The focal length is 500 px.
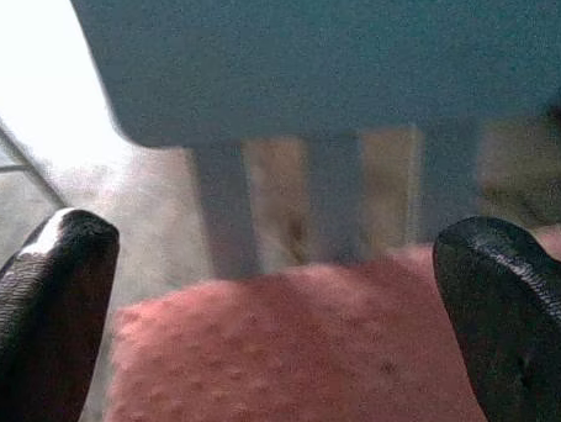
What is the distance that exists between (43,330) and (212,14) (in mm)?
294

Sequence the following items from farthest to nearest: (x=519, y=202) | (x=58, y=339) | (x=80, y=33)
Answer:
(x=519, y=202), (x=80, y=33), (x=58, y=339)

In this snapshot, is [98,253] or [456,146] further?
[456,146]

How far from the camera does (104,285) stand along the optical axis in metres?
0.092

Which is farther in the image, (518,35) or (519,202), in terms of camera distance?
(519,202)

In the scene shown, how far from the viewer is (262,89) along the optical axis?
1.165ft

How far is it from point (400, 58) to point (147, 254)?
2.174ft

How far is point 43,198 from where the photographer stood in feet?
3.337

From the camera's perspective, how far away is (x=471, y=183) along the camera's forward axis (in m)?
0.416

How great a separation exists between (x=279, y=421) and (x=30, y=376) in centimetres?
27.9

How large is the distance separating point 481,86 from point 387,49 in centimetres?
7.4

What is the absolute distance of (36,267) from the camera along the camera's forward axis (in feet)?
0.240

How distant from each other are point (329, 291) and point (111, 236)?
30.4 cm

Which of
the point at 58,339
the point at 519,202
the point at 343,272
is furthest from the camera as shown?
the point at 519,202

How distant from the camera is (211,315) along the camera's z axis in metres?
0.375

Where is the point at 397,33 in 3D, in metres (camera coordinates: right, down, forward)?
(0.076, -0.115, 0.335)

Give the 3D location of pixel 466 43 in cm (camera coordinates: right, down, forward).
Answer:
(12.2, -11.0, 34.2)

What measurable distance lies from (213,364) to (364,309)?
11.4 centimetres

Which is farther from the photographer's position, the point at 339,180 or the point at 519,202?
the point at 519,202

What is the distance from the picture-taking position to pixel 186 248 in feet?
2.939

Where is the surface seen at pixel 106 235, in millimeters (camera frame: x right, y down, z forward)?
(-33, 5, 93)

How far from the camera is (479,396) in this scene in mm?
88

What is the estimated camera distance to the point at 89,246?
8.4 cm
